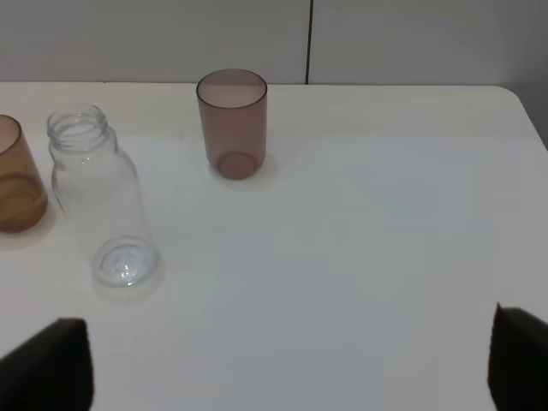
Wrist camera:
<question>Depth of the point at 347,378 from the viewer in cm?</question>
<answer>Roughly 39.0 cm.</answer>
<question>What's the straight distance from the point at 176,259 over to the point at 438,70 in cm?</question>
<answer>Roughly 43.1 cm.</answer>
<question>If you measured from the camera, would the point at 500,148 or the point at 176,259 be closer?</question>
<answer>The point at 176,259.</answer>
<question>Compare the depth of the point at 259,193 and the point at 438,70. Which is farther?</question>
<answer>The point at 438,70.</answer>
